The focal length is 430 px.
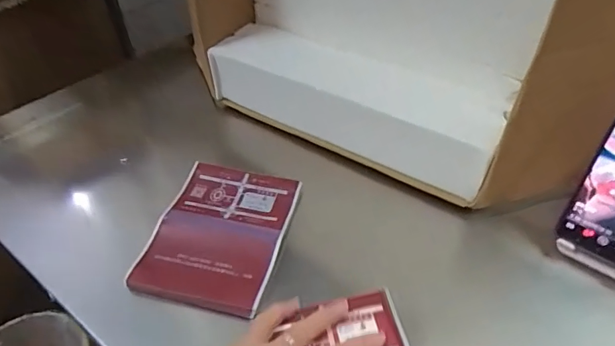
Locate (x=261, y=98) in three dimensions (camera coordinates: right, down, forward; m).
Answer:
(-0.058, -0.094, 0.544)

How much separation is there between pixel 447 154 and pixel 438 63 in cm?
14.3

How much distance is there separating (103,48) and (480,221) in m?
0.67

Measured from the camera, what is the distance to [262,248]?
0.41 metres

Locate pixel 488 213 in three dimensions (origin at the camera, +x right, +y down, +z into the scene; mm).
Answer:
(195, 43, 469)

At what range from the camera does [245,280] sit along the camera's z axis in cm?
39.2

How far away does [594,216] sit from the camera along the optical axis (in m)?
0.39

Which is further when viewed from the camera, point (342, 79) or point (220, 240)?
point (342, 79)

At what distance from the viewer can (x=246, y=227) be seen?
1.414 ft

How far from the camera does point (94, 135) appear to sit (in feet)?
2.20

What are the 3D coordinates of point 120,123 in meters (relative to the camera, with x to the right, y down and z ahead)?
(-0.280, -0.074, 0.651)

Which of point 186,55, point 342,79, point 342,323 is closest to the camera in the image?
point 342,323

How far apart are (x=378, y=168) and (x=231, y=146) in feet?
0.93

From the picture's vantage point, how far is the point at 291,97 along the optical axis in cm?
51.5

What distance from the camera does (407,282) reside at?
1.890 feet

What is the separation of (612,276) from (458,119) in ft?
0.81

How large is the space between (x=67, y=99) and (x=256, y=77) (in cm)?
26.2

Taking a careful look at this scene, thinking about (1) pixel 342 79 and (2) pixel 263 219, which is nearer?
(2) pixel 263 219

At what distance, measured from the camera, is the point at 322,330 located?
357 mm

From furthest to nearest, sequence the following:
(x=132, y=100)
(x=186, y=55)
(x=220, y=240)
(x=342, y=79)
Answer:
1. (x=186, y=55)
2. (x=132, y=100)
3. (x=342, y=79)
4. (x=220, y=240)

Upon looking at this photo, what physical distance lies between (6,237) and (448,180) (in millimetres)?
788

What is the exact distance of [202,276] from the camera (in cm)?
39.6

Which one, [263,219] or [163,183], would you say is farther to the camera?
[163,183]
